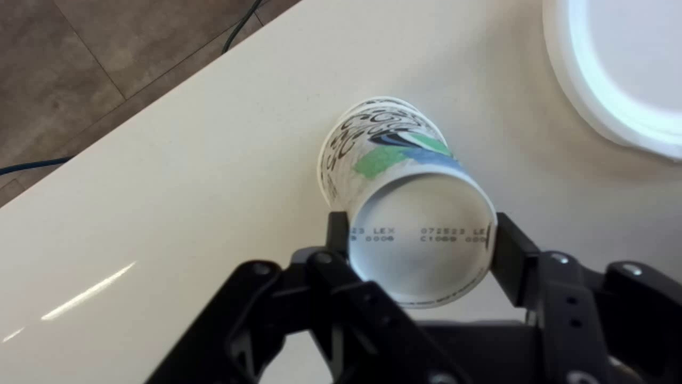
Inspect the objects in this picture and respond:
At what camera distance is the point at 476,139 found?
0.287 m

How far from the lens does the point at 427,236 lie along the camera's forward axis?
0.158 m

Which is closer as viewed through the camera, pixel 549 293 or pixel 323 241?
pixel 549 293

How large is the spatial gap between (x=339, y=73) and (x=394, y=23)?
5.0cm

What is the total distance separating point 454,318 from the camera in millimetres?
333

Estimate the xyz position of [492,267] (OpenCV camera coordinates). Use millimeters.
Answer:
(60, 30, 157)

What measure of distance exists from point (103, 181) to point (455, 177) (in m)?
0.286

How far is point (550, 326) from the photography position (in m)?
0.086

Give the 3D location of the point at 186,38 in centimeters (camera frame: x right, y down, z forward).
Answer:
(-45.9, -45.5, 115.0)

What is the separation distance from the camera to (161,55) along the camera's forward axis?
3.834ft

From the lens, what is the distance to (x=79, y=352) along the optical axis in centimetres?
36.4

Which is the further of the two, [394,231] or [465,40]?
[465,40]

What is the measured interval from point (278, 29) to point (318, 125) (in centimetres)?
7.1

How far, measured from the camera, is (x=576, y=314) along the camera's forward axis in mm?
91

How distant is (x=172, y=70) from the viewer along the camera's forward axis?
3.872 ft

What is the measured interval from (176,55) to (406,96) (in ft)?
3.587

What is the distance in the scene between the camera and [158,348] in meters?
0.358

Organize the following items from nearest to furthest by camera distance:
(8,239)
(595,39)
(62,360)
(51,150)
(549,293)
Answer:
(549,293)
(595,39)
(8,239)
(62,360)
(51,150)

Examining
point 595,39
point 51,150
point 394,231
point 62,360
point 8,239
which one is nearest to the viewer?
point 394,231

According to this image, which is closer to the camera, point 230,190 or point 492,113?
point 492,113

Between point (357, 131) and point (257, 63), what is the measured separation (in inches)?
4.44

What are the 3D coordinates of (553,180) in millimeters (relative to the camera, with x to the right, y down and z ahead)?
(159, -10, 294)

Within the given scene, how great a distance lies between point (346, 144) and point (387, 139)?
0.107ft
